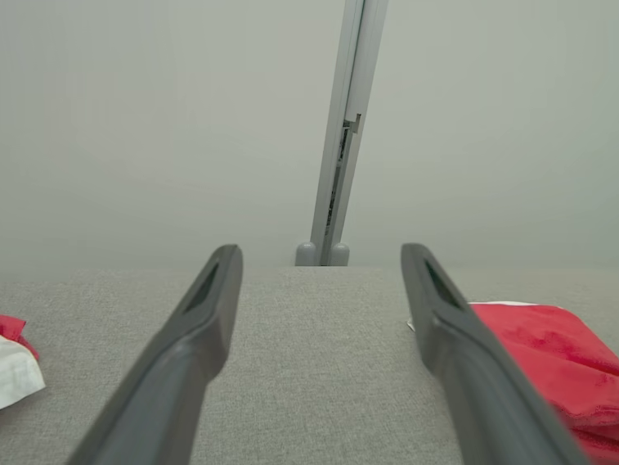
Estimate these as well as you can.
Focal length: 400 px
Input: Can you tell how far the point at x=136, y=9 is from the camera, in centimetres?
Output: 58.6 centimetres
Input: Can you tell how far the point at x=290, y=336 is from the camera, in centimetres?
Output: 33.4 centimetres
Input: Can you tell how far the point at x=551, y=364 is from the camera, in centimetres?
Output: 25.8 centimetres
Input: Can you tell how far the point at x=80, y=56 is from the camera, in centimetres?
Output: 59.7 centimetres
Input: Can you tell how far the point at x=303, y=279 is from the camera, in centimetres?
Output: 44.3 centimetres
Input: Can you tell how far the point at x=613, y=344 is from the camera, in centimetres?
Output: 38.2 centimetres
